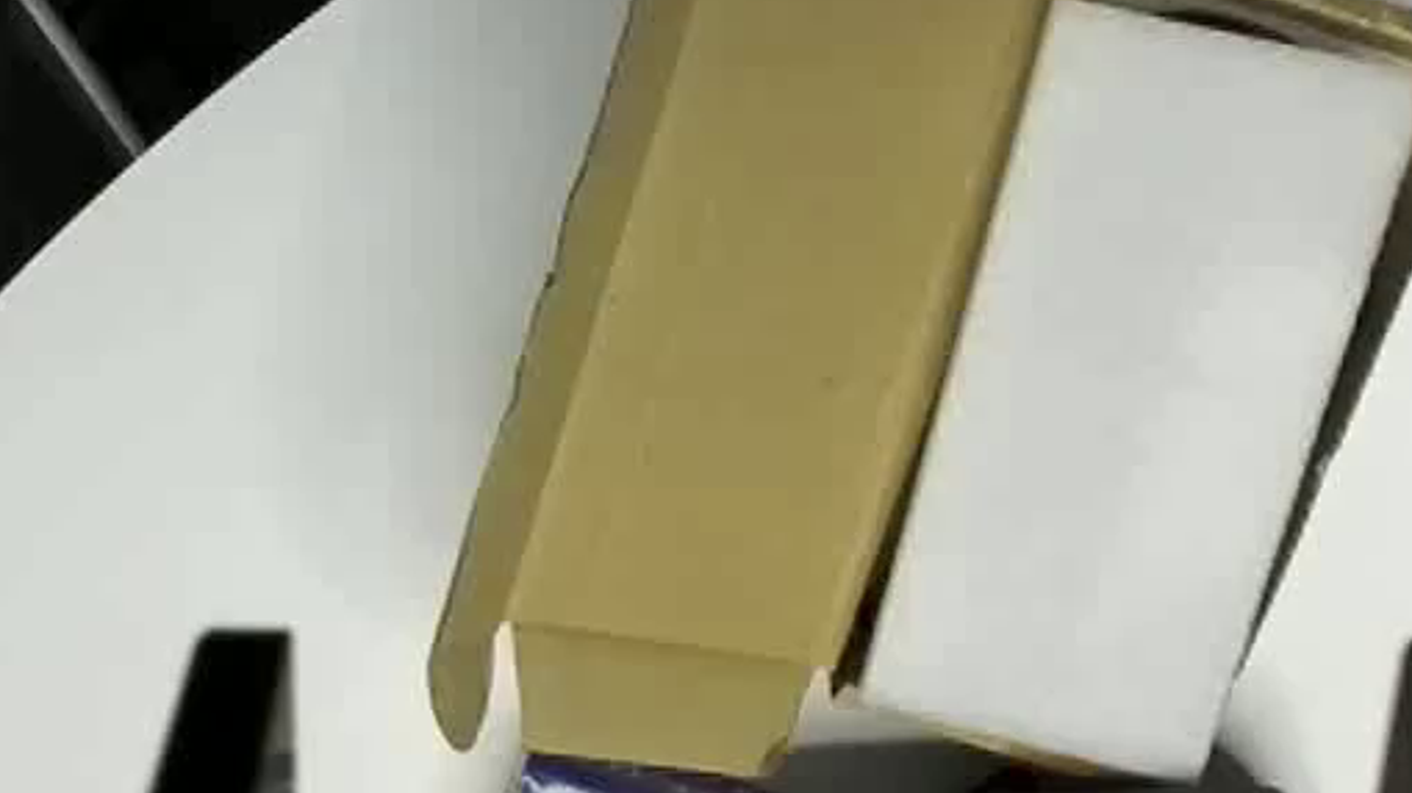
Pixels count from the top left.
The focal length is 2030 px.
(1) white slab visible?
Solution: yep
